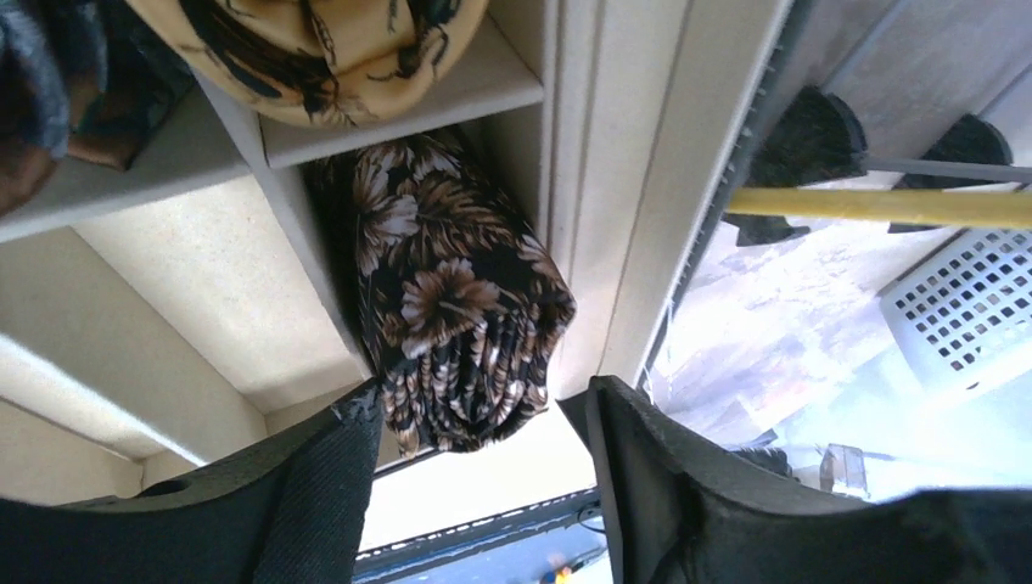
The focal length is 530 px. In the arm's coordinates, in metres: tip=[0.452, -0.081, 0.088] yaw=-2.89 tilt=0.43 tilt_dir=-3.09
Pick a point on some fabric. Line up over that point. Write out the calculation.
Fabric: at (467, 307)
Spot straight below the gripper: (483, 356)
Error right in the image ≈ -0.004 m
Error up in the image ≈ 0.039 m
Image right, in the arm's axes = (cos(yaw), sin(yaw)) = (cos(-2.89), sin(-2.89)) = (-0.969, -0.249)
Image up, in the arm's axes = (-sin(yaw), cos(yaw)) = (0.249, -0.969)
Move = error right × image right + error up × image up = -0.004 × (-0.969, -0.249) + 0.039 × (0.249, -0.969) = (0.014, -0.037) m
Goal = tip + move = (0.452, -0.081) + (0.014, -0.037) = (0.466, -0.118) m
Distance to move = √(0.014² + (-0.037)²) = 0.040 m
Lined up before moving (within 0.02 m)? 0.040 ≥ 0.02, so no
